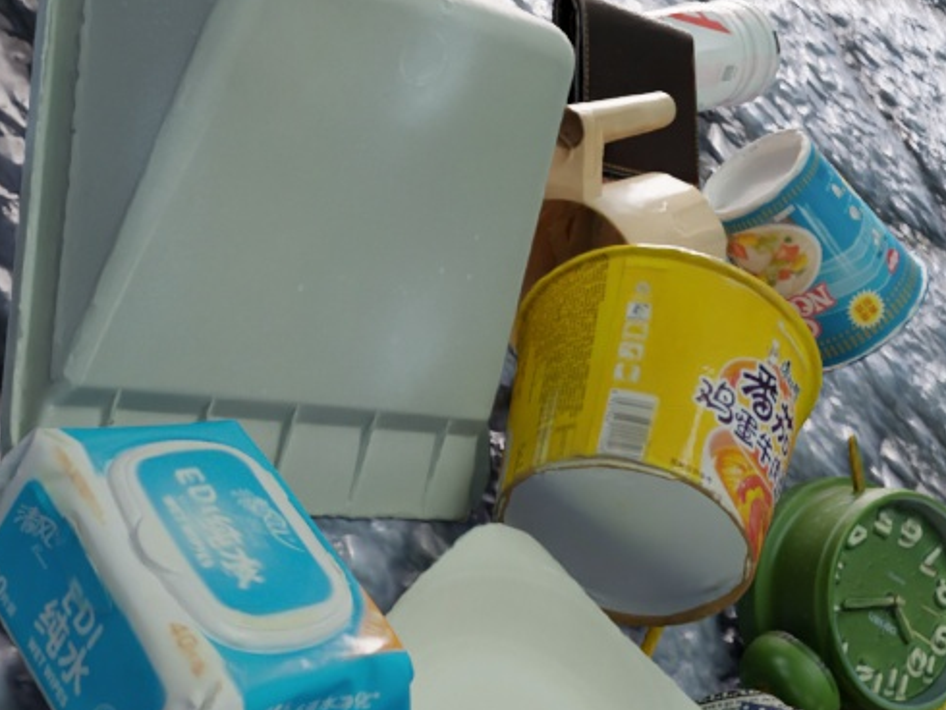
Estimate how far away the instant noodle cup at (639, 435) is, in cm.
74.7
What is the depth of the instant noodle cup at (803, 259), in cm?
97.4
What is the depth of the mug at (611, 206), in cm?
84.8
